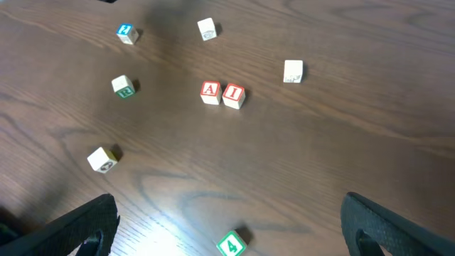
tcp to the stray block at (293, 65) along the approach axis, how far
(in inches) Leave out the unit.
13.5
how much sideways and how much vertical for the gripper to target the stray block at (293, 65)
(in inches) Leave out the unit. Positive means left and up.
[-4.6, 0.1]
